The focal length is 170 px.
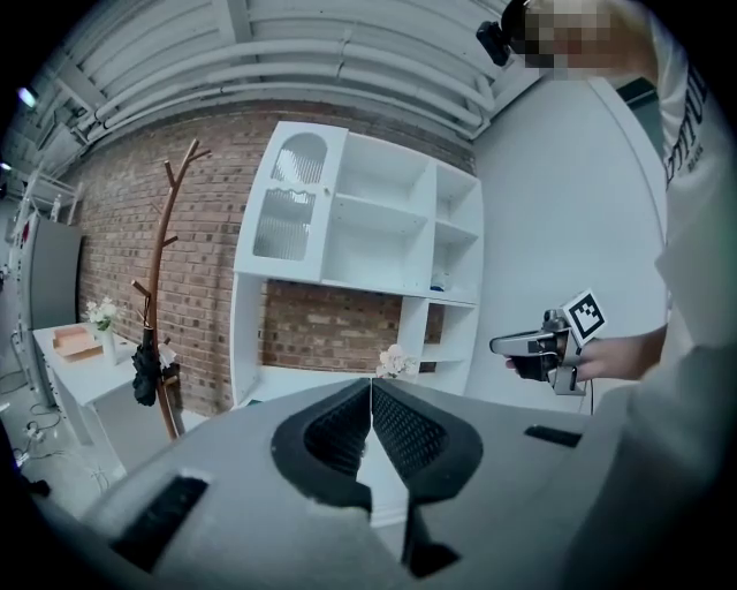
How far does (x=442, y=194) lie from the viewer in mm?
889

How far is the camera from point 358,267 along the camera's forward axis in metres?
0.833

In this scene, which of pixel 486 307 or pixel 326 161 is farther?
pixel 486 307

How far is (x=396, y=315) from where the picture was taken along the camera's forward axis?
961mm

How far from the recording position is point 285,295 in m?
0.824

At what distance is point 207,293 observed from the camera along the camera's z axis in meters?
0.729

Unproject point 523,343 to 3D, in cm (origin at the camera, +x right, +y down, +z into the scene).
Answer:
(23.7, 7.6, 20.9)

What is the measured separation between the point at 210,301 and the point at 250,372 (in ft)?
1.482

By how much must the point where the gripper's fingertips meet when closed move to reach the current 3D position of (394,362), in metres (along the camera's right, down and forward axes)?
(0.087, 0.198, 0.502)

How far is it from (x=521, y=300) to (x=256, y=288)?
1.328m

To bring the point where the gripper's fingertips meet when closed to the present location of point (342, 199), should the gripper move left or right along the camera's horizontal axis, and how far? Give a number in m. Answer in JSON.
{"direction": "left", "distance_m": 0.103}

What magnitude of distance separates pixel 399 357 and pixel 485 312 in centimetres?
76.9

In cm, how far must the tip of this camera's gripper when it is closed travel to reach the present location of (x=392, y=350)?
57.8

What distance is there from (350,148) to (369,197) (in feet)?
0.857

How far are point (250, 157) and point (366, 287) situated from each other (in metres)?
1.056

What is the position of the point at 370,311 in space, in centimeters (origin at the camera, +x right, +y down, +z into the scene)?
(0.9, 9.4, 92.6)

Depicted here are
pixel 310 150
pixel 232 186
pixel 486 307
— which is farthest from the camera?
pixel 486 307

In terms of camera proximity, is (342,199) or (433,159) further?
(433,159)

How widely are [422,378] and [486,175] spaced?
4.948 feet

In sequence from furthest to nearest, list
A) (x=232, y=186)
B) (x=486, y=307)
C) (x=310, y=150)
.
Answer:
(x=486, y=307) > (x=232, y=186) > (x=310, y=150)

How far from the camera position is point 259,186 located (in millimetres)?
495

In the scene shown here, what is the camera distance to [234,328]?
19.93 inches

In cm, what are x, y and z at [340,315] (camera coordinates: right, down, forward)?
(-14.6, 10.9, 89.0)

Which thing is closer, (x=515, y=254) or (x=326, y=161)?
(x=326, y=161)

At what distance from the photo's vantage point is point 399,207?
626 mm

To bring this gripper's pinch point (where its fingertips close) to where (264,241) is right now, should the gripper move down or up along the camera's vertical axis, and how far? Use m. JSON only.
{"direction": "up", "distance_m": 0.230}

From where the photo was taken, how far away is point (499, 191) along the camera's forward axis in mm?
929
